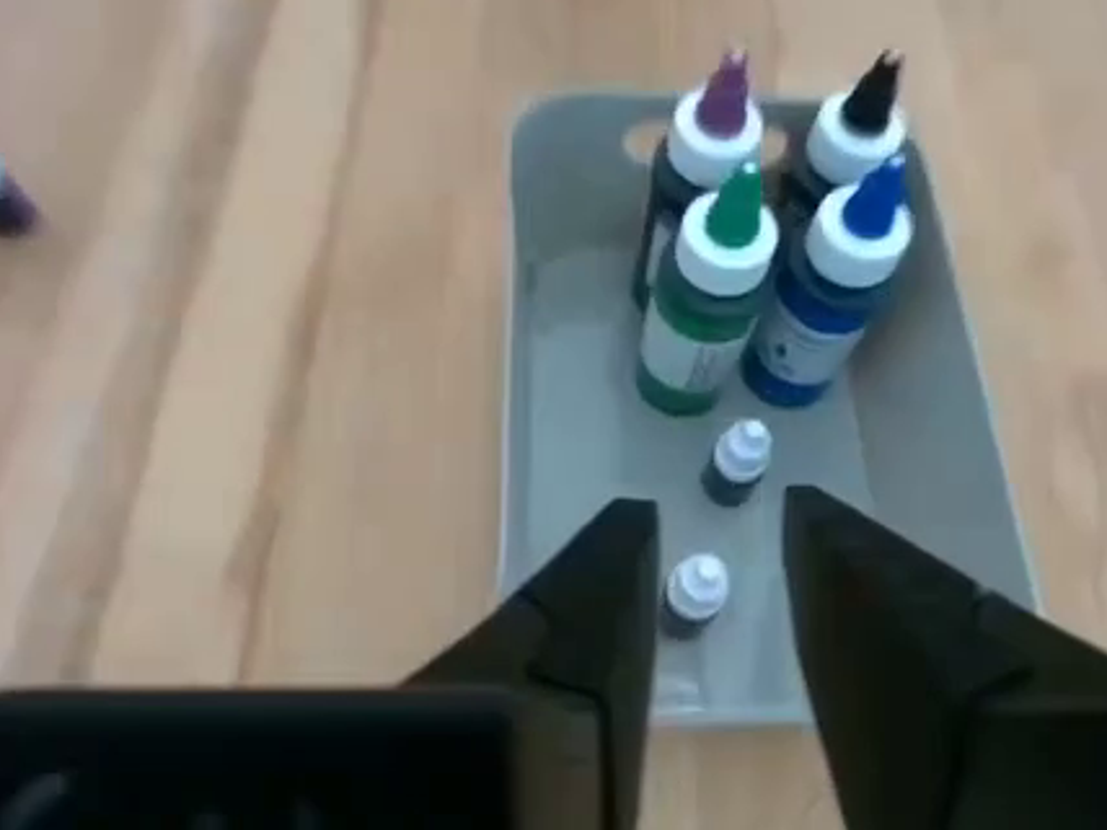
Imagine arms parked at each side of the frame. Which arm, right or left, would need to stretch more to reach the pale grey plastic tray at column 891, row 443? Left.
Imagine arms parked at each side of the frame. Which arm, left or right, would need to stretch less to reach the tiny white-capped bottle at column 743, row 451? Right.
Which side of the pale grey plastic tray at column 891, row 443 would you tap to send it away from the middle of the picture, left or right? Left.
